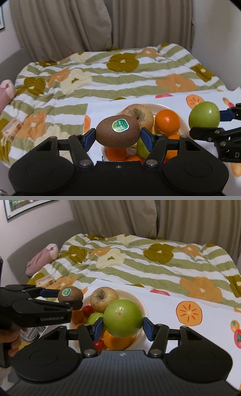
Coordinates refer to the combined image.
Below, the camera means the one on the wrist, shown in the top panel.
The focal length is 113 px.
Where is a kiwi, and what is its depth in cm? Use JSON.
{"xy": [117, 133], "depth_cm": 13.4}
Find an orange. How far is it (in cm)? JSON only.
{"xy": [167, 122], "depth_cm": 21.6}
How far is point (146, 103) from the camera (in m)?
0.28
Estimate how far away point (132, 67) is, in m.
0.81
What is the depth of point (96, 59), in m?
0.99
